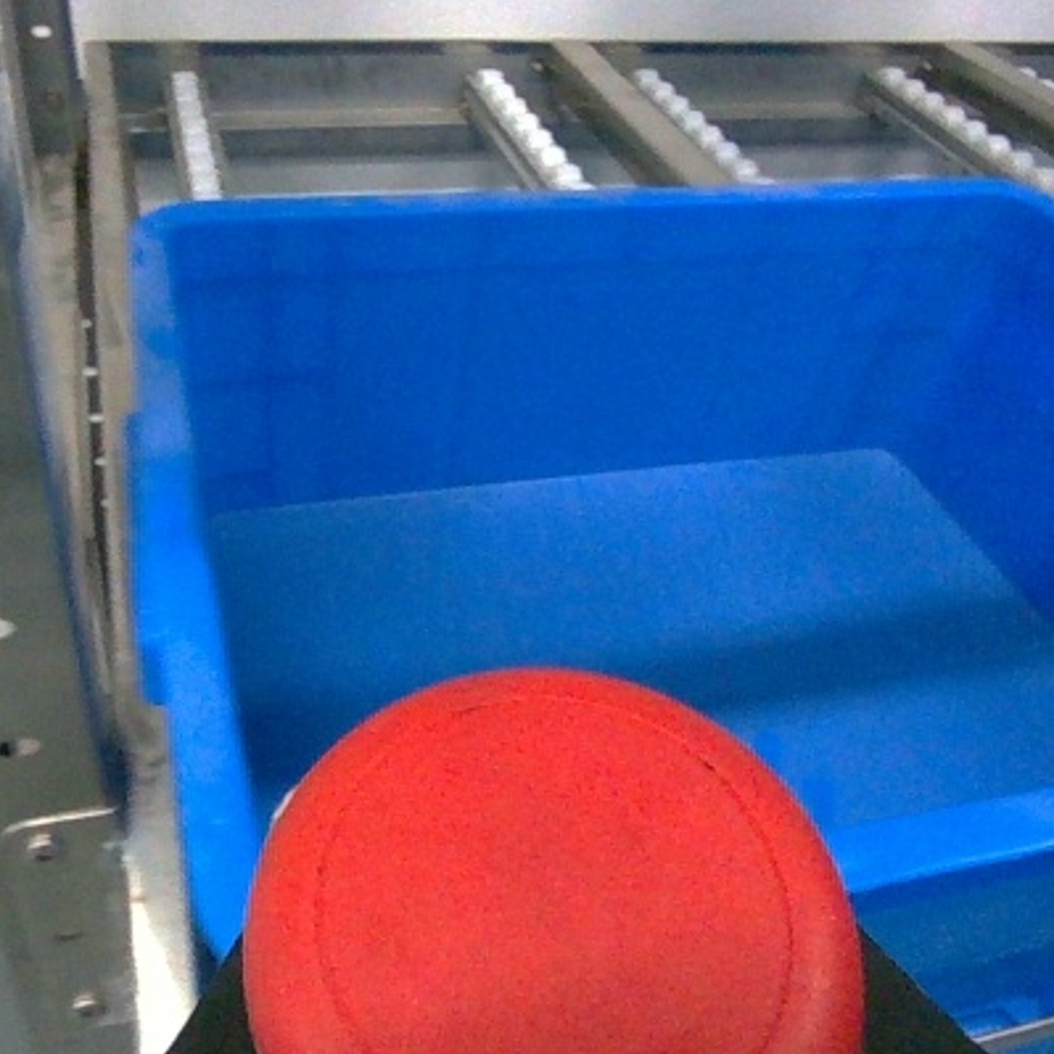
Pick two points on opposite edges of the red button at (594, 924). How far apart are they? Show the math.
Physical span ≈ 3.8 cm
Edges: (249, 924), (854, 924)
Apparent span = 854 − 249 = 605 px
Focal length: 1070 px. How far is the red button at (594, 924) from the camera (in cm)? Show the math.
Distance from the camera = focal length × physical span ÷ apparent span = 1070 × 3.8 ÷ 605 = 6.7 cm
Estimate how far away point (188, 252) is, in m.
0.423
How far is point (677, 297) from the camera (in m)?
0.500
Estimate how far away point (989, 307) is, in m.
0.532
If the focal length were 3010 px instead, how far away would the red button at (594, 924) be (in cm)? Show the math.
Distance from the camera = focal length × physical span ÷ apparent span = 3010 × 3.8 ÷ 605 = 18.9 cm
